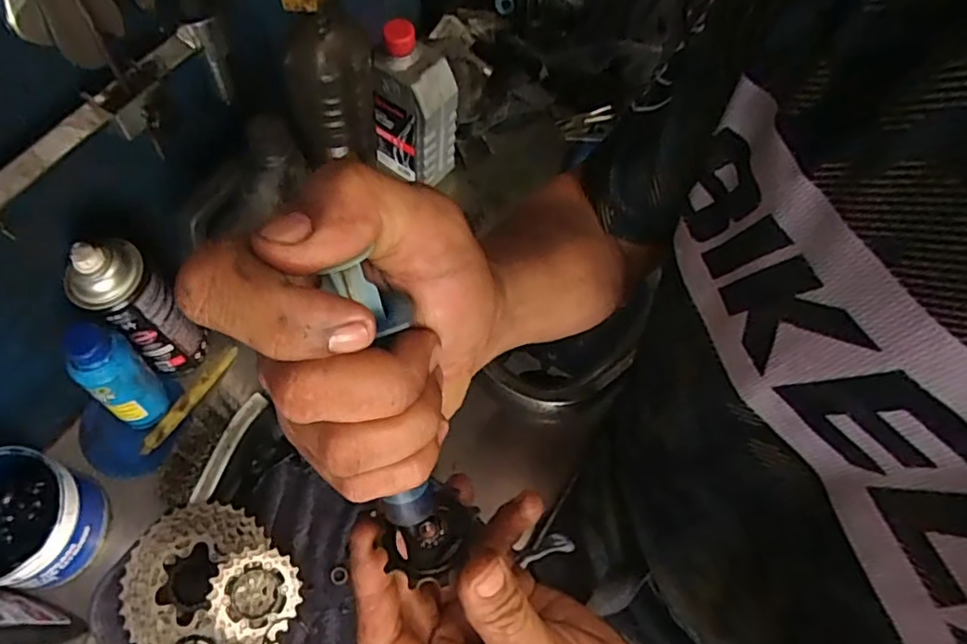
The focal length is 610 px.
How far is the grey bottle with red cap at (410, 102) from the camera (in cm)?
63.4
